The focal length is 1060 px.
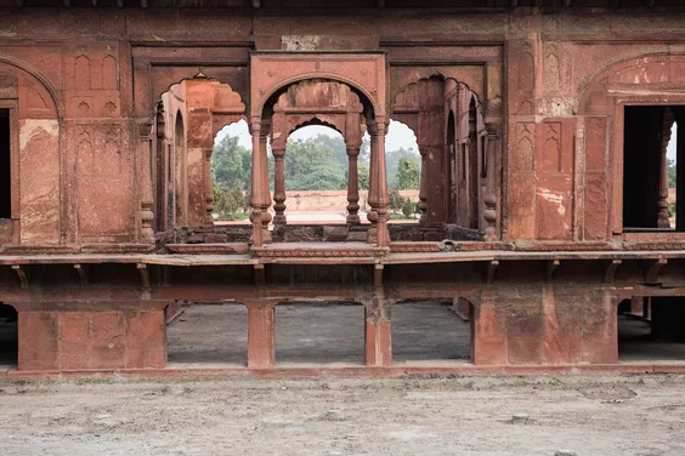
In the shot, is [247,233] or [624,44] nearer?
[624,44]

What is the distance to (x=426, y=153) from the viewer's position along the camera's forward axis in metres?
21.2

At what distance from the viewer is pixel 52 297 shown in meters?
13.1

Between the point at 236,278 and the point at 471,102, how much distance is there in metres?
6.37

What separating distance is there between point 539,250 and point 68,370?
6.05m

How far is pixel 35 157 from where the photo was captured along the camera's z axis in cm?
1322

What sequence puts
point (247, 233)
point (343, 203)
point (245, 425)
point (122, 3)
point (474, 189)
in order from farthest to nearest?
point (343, 203)
point (247, 233)
point (474, 189)
point (122, 3)
point (245, 425)

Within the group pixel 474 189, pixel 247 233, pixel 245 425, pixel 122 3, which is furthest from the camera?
pixel 247 233

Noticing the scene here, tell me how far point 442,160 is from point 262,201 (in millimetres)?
8787

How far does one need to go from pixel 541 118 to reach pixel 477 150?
406 cm

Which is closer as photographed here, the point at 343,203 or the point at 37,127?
the point at 37,127

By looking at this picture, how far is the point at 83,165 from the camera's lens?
1324 centimetres

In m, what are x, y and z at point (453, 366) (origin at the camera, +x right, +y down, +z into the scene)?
(1.38, 1.73, 13.20)

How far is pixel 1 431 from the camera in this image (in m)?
10.6

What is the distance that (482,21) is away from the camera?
13.4 m

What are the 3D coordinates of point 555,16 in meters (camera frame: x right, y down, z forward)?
(2.69, -2.68, 13.39)

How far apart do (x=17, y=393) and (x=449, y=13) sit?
7.05m

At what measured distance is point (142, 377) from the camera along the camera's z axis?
1308 cm

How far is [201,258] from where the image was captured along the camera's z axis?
12.9 metres

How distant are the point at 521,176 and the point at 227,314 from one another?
326 inches

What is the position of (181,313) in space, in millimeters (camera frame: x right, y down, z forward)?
(-3073, 1635, 20228)

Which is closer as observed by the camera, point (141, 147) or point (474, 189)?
point (141, 147)

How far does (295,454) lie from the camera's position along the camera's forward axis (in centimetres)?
958
